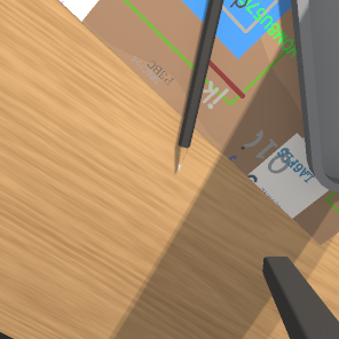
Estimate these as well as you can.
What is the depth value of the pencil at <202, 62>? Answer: Approx. 0.282 meters
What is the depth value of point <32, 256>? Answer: Approx. 0.363 meters
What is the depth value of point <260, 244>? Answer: Approx. 0.359 meters
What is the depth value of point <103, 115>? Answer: Approx. 0.308 meters
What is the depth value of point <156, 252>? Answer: Approx. 0.362 meters
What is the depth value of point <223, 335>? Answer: Approx. 0.405 meters
